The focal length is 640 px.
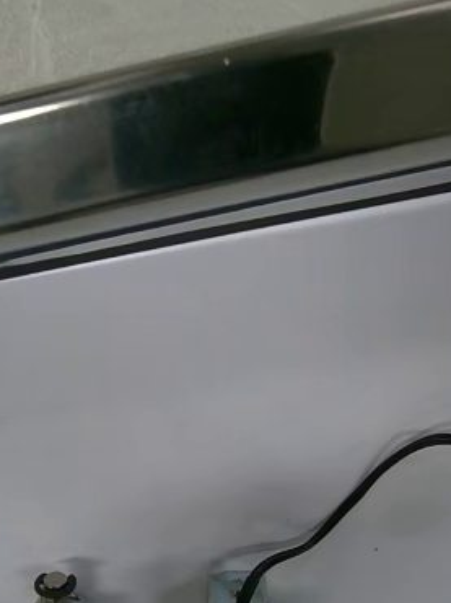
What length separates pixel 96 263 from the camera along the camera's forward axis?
94 millimetres

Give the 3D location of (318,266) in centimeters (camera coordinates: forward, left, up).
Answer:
(9.5, -1.4, 0.5)

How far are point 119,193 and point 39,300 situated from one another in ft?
0.120

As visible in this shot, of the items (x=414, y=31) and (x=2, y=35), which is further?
(x=2, y=35)

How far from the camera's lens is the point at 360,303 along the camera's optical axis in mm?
97

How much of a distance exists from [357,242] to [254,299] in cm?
1.7

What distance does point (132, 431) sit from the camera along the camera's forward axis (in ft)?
0.340

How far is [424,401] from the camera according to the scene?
103mm

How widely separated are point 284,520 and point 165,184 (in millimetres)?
70

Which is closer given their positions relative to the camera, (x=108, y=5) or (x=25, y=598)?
(x=108, y=5)

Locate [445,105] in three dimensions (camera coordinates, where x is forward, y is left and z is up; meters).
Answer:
(0.063, -0.021, 0.019)

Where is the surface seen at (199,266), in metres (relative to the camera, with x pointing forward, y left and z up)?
(0.095, 0.004, 0.005)

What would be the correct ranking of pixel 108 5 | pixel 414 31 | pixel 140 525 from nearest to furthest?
pixel 414 31, pixel 108 5, pixel 140 525

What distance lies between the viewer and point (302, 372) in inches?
3.98

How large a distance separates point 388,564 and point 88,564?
5.5 centimetres

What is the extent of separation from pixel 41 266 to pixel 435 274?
2.29 inches

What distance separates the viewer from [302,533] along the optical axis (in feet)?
0.365

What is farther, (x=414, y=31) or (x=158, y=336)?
(x=158, y=336)

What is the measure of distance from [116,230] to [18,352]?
34 millimetres

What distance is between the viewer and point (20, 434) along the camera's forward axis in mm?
103

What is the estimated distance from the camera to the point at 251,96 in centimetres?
6.2

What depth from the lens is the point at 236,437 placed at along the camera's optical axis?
0.343 ft

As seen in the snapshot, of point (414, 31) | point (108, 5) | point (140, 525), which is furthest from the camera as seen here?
point (140, 525)
